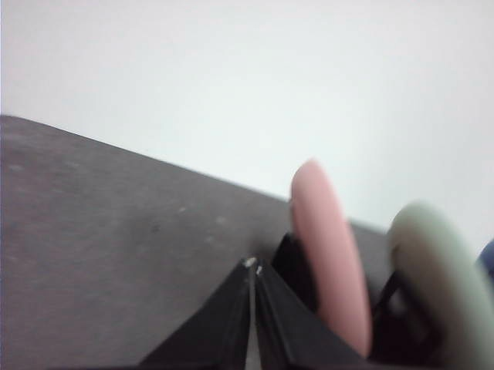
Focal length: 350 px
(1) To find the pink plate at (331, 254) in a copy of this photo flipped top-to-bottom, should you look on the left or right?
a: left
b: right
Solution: b
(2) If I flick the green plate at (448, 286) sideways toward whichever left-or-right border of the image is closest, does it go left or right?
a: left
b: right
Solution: b
